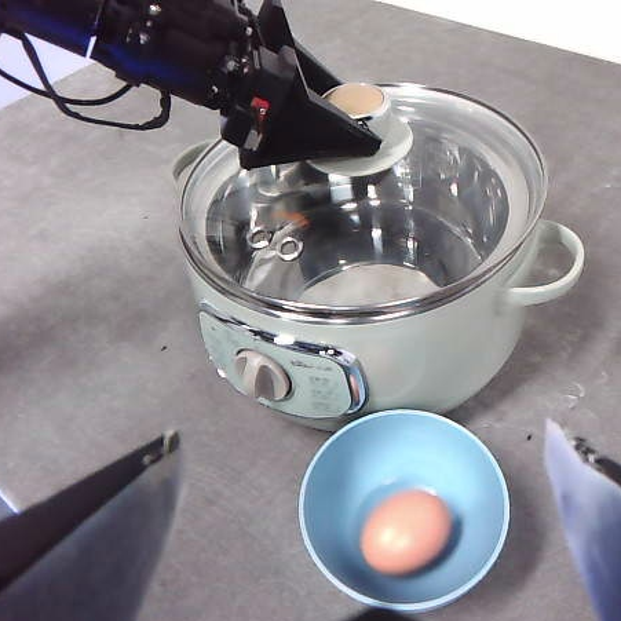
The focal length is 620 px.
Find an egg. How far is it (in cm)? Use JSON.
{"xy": [406, 530], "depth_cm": 35.7}
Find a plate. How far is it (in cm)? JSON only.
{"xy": [332, 483], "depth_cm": 38.5}
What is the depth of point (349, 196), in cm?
49.6
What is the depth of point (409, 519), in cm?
36.0
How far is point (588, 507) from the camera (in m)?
0.114
